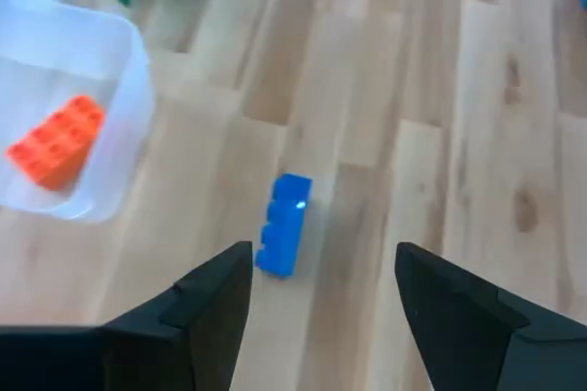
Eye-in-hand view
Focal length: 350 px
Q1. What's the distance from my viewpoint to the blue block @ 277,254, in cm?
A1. 21.8 centimetres

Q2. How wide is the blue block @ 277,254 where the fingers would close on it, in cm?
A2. 2.2 centimetres

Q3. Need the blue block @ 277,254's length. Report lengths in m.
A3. 0.065 metres

